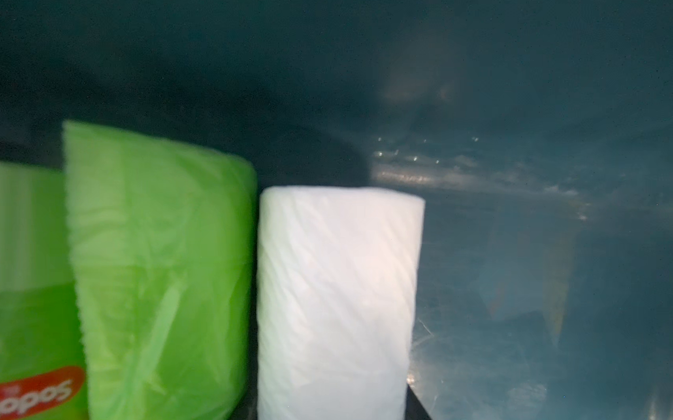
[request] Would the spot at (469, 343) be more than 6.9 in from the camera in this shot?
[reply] No.
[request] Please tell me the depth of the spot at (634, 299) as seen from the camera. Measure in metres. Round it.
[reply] 0.12
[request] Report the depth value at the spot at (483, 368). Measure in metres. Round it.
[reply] 0.11
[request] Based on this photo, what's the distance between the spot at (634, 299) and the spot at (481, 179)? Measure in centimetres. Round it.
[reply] 9
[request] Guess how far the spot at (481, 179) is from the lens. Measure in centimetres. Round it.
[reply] 10
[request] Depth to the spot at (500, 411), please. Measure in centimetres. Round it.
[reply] 11
